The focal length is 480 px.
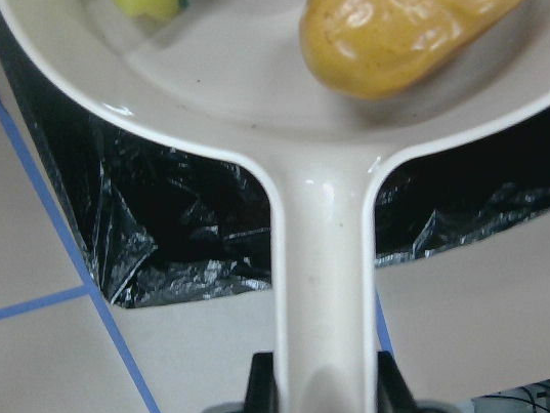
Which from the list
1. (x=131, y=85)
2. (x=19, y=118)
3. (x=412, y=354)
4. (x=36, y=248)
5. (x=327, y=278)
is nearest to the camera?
(x=327, y=278)

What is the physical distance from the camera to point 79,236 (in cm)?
28.6

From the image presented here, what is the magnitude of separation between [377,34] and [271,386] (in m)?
0.108

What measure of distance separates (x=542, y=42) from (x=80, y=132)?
0.237 meters

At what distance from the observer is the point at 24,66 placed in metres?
0.265

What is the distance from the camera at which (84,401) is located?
1.487 ft

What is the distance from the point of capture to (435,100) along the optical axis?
181mm

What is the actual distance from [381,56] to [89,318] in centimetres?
37.0

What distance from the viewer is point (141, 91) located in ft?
0.602

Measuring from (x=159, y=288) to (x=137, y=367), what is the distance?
0.629 feet

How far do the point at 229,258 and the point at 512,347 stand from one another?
0.313 metres

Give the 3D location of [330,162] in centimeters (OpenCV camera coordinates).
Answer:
(1.7, -1.4, 14.9)

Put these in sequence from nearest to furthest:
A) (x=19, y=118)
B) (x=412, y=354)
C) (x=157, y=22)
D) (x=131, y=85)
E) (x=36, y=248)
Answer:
(x=131, y=85) → (x=157, y=22) → (x=19, y=118) → (x=36, y=248) → (x=412, y=354)

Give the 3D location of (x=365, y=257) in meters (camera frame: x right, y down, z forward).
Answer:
(0.026, 0.015, 0.138)

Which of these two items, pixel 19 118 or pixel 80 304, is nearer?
pixel 19 118

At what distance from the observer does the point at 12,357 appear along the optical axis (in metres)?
0.436

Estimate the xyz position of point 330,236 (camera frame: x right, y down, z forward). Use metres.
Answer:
(0.016, 0.009, 0.140)

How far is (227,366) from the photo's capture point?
44.4 centimetres

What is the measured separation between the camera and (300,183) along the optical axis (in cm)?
14.7

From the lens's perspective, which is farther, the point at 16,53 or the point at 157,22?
the point at 16,53

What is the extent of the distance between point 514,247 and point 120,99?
1.208 feet

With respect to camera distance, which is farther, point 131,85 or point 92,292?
point 92,292

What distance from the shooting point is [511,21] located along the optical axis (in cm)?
17.7
